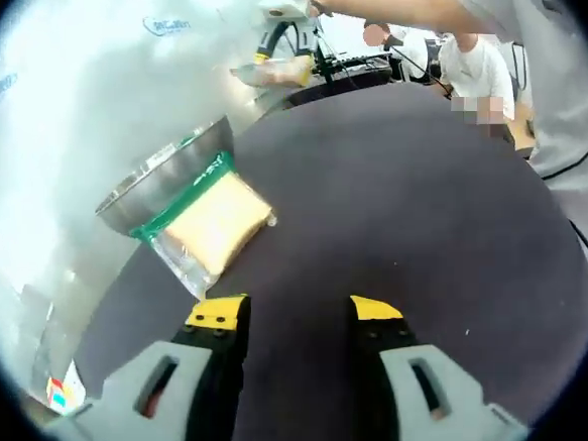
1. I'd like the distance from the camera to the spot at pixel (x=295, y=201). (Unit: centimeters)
Approx. 28.1 cm.
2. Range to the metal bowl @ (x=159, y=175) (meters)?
Approx. 0.191 m.
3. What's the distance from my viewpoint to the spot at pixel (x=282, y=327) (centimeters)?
Approx. 15.3 cm.
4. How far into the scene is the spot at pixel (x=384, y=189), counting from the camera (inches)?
Approx. 9.1 in.
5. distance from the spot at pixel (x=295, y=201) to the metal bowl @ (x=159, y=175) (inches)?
Approx. 6.7 in.
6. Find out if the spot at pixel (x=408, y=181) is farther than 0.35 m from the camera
No.
